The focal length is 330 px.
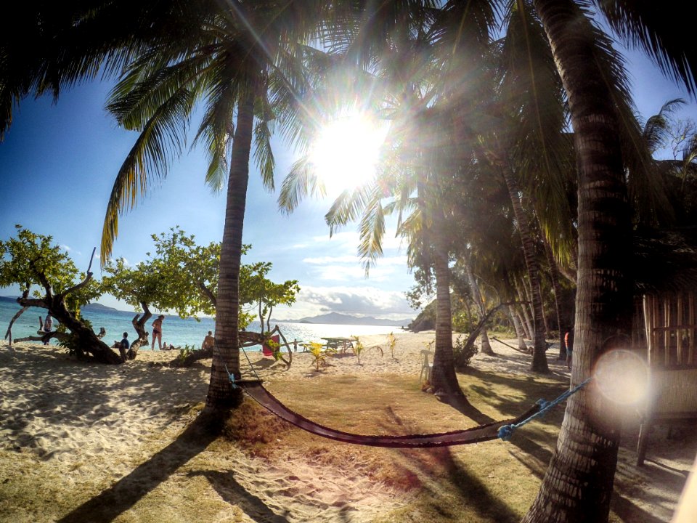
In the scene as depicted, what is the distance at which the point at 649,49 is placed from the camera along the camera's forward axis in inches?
120

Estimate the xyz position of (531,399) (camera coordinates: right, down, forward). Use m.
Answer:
(4.00, 3.03, 7.21)

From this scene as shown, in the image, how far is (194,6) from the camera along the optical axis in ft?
15.2

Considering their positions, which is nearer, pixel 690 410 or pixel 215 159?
pixel 690 410

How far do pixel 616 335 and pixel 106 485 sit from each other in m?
4.65

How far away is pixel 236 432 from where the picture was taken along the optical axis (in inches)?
185

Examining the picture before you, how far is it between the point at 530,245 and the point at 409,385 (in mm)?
6115

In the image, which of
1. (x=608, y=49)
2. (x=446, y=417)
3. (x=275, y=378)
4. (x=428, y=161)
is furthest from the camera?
(x=275, y=378)

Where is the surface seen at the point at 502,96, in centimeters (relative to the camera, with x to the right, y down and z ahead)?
(243, -259, 519)

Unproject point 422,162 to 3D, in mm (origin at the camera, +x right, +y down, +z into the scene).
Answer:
(1652, -2221, 7383)

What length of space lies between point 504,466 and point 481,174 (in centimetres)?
1037

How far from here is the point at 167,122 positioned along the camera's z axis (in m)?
5.96

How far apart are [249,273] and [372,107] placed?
7109mm

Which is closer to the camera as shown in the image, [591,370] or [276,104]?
[591,370]

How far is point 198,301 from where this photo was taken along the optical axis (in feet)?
38.0

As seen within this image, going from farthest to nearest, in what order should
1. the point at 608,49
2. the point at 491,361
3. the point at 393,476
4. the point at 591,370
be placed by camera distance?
the point at 491,361 > the point at 608,49 > the point at 393,476 > the point at 591,370

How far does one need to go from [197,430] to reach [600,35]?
7846mm

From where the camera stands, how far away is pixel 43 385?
6.08m

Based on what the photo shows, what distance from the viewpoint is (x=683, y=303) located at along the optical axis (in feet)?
15.0

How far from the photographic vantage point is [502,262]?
15.3 m

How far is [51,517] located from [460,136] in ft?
27.2

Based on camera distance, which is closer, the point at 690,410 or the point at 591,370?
the point at 591,370

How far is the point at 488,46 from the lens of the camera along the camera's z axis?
17.4 feet
